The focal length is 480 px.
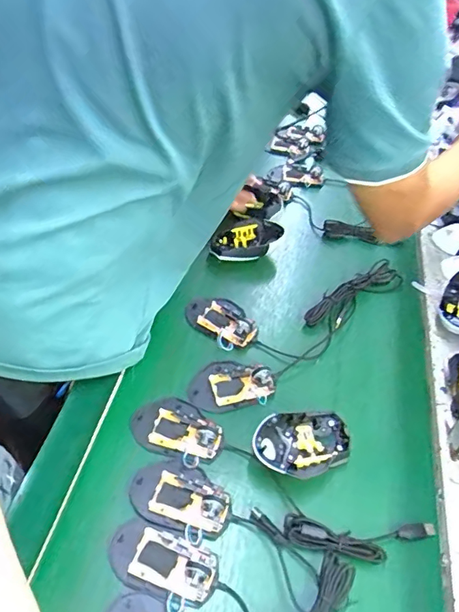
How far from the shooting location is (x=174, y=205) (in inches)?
19.13

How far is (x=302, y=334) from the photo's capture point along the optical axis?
0.69 m

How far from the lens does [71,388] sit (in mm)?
599

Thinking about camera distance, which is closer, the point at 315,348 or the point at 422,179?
the point at 422,179

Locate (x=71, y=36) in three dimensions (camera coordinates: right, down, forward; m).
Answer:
(-0.117, -0.199, 0.357)

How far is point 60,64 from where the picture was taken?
0.37 m

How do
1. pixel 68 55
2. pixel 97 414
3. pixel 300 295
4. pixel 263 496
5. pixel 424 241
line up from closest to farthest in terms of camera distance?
pixel 68 55 < pixel 263 496 < pixel 97 414 < pixel 300 295 < pixel 424 241

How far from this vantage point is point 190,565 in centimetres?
45.8

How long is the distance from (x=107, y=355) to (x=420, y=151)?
16.30 inches

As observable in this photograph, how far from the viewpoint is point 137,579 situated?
0.47m

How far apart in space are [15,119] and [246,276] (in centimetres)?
43.8

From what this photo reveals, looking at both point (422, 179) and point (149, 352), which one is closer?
point (422, 179)

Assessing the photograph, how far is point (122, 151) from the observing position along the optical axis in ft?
1.34

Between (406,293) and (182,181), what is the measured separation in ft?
1.53

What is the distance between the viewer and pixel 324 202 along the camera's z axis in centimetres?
89.6

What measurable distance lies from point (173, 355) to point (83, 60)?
0.39m

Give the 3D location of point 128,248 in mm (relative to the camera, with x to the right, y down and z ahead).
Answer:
(-104, -60, 500)

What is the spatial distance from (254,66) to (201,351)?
37.4 cm

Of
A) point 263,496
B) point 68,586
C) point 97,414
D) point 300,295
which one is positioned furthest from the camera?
point 300,295

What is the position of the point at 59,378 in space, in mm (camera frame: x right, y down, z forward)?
(-195, 82, 554)

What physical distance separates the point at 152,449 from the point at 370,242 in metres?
0.51

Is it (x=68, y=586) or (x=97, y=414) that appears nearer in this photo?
(x=68, y=586)

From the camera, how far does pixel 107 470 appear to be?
0.54 metres
